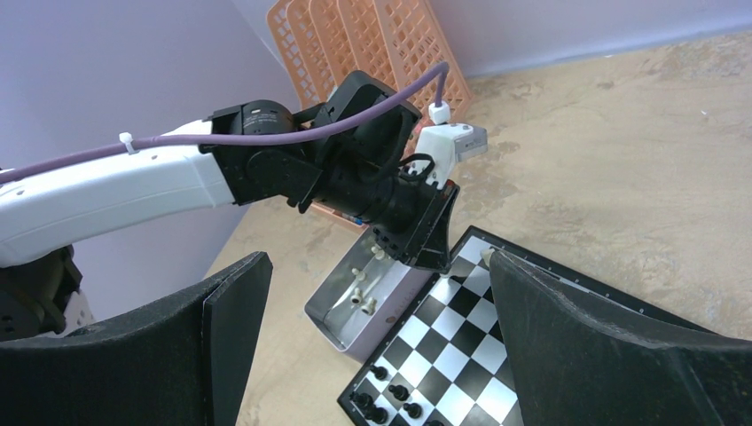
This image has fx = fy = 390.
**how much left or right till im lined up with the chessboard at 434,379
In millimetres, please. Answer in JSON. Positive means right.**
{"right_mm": 59}

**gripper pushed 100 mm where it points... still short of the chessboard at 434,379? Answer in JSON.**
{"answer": false}

